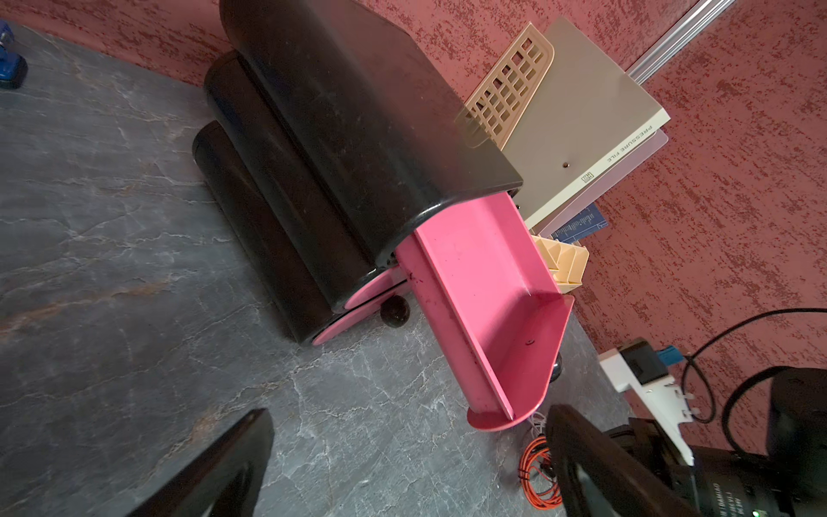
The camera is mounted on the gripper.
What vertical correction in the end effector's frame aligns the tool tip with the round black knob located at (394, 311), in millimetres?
88 mm down.
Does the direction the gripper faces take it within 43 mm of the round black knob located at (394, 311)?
No.
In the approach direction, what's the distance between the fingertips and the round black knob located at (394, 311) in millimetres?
~172 mm.
